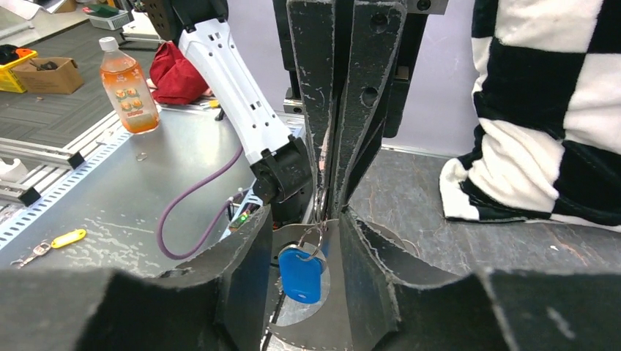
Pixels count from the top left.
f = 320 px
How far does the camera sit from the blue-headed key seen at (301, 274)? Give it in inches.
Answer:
roughly 6.4 inches
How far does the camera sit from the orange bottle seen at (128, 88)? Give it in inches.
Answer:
roughly 25.6 inches
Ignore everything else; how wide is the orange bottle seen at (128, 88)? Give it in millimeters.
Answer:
roughly 81 millimeters
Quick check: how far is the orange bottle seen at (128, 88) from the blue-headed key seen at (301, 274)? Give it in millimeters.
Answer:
roughly 655 millimeters
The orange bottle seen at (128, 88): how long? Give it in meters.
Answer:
roughly 0.203 meters
